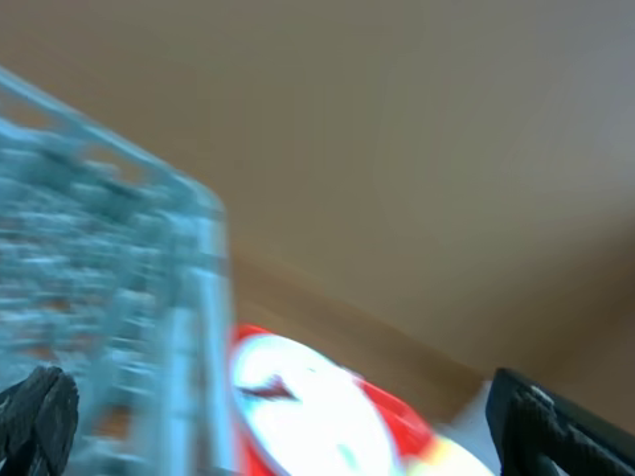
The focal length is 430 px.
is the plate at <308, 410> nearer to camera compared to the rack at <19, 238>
No.
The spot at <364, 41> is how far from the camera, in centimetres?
About 55.1 cm.
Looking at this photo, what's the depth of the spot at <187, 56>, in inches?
About 20.3 in.
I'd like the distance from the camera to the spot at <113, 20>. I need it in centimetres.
Looks like 48.2 cm.
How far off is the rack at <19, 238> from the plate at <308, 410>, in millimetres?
That's roughly 316 mm.
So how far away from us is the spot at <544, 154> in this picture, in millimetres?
683 mm or so.
